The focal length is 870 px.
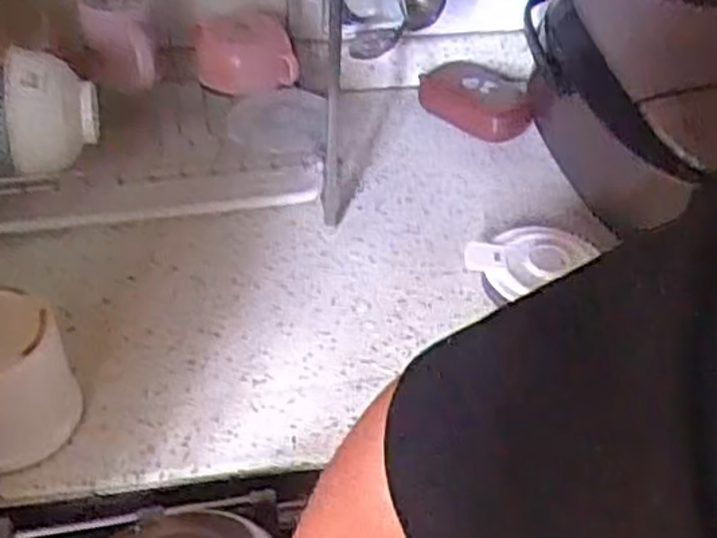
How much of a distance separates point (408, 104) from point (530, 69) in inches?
6.04

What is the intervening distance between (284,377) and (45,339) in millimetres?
195

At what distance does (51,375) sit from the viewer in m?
0.659

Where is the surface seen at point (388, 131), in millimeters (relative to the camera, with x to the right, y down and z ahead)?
(33, -155, 981)

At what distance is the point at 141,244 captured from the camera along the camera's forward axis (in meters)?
0.822

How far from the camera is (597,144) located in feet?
2.548

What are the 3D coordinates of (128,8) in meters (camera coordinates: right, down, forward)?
(-0.225, -0.255, 0.849)

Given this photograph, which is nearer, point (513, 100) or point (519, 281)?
point (519, 281)

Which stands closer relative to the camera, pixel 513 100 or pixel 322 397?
pixel 322 397

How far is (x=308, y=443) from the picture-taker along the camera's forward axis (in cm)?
68.8

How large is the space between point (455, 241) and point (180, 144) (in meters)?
0.287

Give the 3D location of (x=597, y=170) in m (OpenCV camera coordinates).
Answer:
(0.221, -0.091, 0.811)

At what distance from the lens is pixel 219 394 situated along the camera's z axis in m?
0.714

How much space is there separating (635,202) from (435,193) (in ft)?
0.662

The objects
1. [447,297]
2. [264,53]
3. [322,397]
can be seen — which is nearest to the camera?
[322,397]

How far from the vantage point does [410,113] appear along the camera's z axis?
100.0 centimetres

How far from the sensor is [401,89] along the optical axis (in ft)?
3.501

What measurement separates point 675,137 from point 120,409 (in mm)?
515

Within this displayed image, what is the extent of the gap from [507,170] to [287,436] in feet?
1.351

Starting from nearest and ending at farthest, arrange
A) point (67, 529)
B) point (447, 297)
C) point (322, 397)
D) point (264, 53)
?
point (67, 529) < point (322, 397) < point (447, 297) < point (264, 53)

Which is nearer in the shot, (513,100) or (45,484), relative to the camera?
(45,484)

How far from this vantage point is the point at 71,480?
65.5cm

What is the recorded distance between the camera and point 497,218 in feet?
2.954
